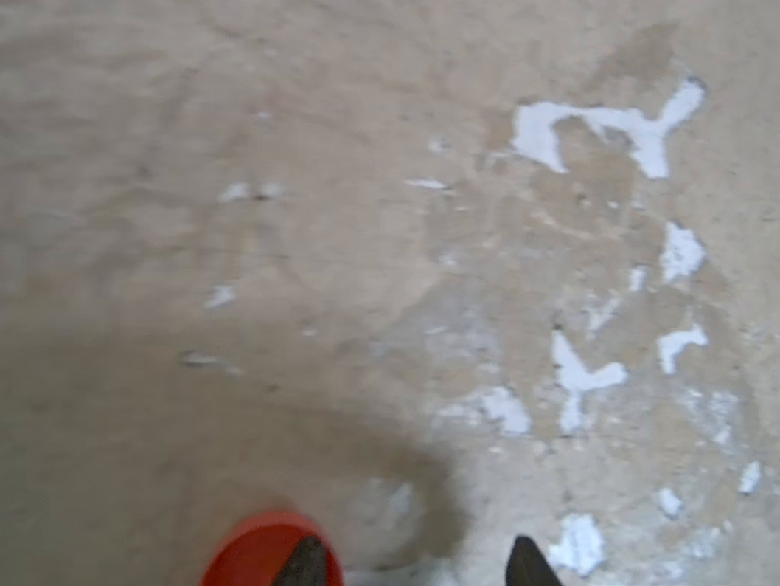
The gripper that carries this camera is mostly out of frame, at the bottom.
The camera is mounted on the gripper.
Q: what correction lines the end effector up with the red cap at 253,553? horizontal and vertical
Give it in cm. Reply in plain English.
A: The end effector points straight at the red cap at 253,553 after shifting 3.2 centimetres to the left and 0.3 centimetres up.
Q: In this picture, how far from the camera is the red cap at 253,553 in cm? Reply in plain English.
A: The depth of the red cap at 253,553 is 9.5 centimetres.
